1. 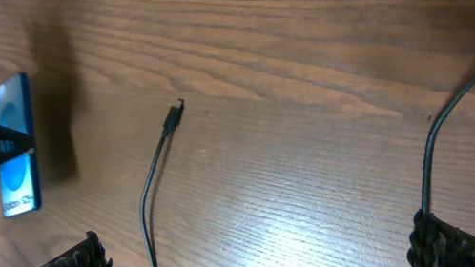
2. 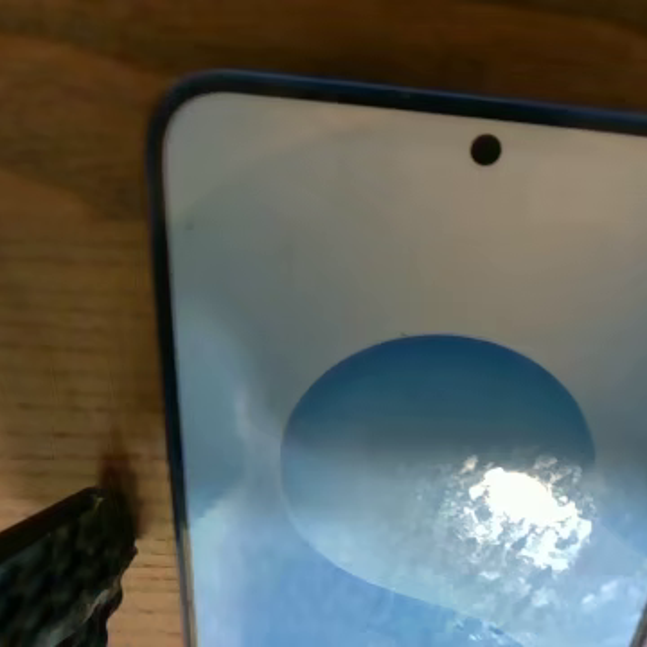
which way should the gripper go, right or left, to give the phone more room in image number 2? Left.
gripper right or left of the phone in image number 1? Right.
